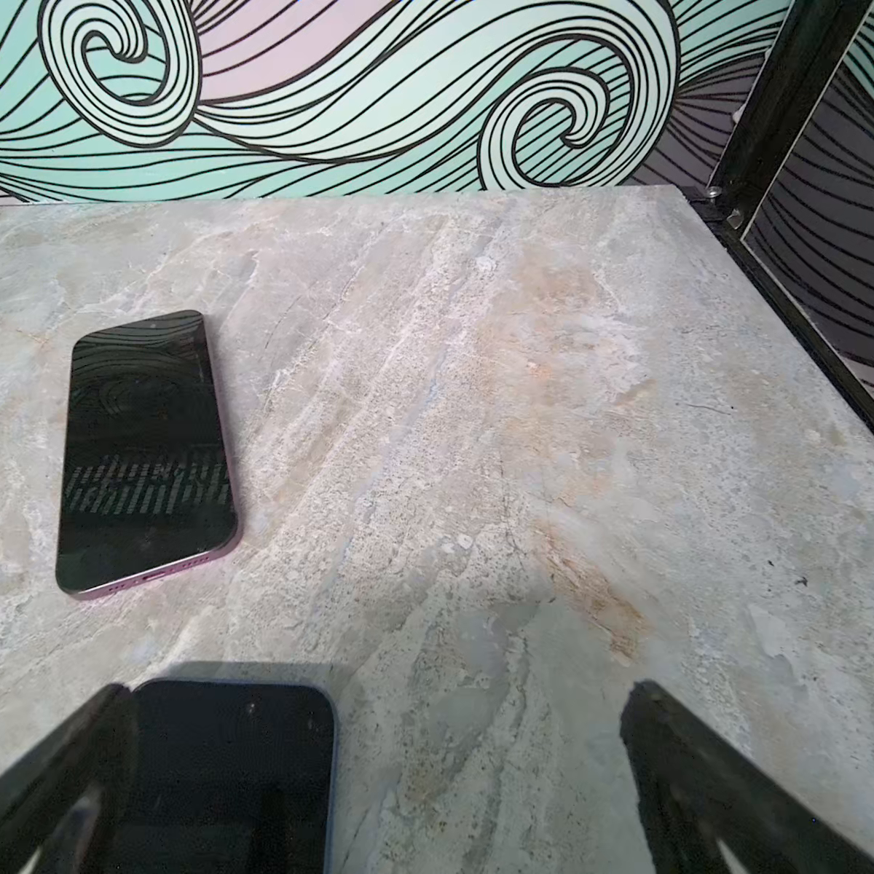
Input: Distance of the phone @ x=148, y=517 from the gripper fingertips (mm)? Leave out the unit.
Output: 142
